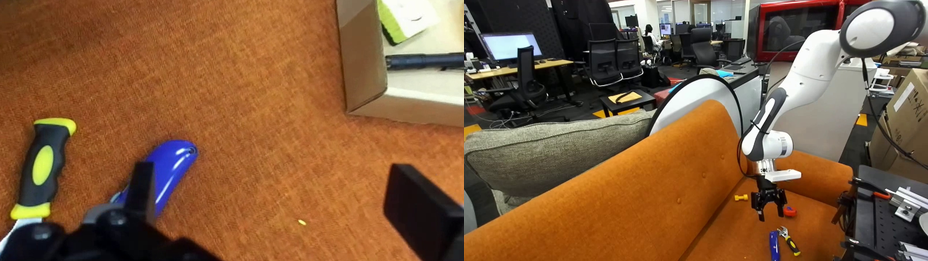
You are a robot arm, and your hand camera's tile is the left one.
Judging by eye, the box at pixel <360, 61> is thirty-eight centimetres from the camera.
Between the spot at <61, 15> and the wrench at pixel <42, 171>, the one that lies farther from the camera is the spot at <61, 15>.
In this image, the spot at <305, 17> is behind the spot at <238, 240> by roughly nine centimetres.
